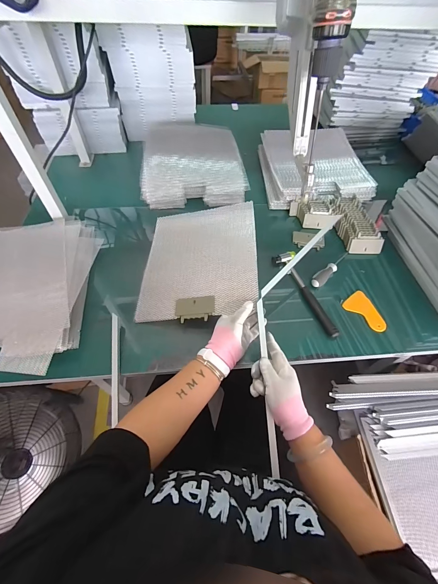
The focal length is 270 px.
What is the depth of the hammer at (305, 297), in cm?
64.6
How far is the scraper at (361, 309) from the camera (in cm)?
63.4
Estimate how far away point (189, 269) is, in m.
0.65
